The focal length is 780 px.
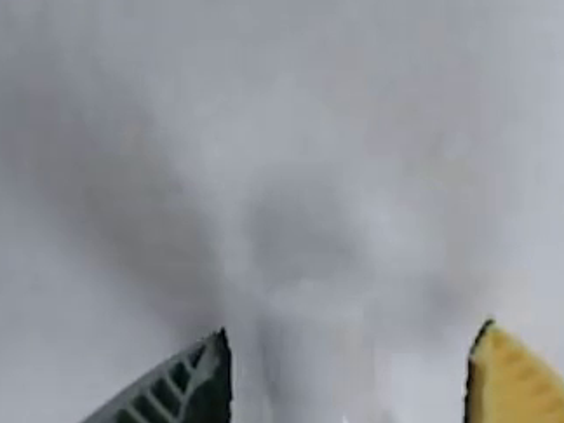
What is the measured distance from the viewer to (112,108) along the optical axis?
0.121 metres

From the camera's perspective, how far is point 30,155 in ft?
0.403

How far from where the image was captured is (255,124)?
12.4 cm

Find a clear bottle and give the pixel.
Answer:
[319,389]

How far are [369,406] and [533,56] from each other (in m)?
0.069

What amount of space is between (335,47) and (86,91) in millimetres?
38

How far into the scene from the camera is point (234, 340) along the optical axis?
0.459 feet

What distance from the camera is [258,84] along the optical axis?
0.121 meters

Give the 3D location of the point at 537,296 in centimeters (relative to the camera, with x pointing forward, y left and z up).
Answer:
(14.1, -4.6, -1.5)

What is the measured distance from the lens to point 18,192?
12.5cm

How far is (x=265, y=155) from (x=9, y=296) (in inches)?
1.95

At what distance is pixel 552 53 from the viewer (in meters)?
0.122

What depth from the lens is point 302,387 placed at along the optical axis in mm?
142

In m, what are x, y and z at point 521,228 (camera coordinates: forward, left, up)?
(0.135, -0.041, -0.003)
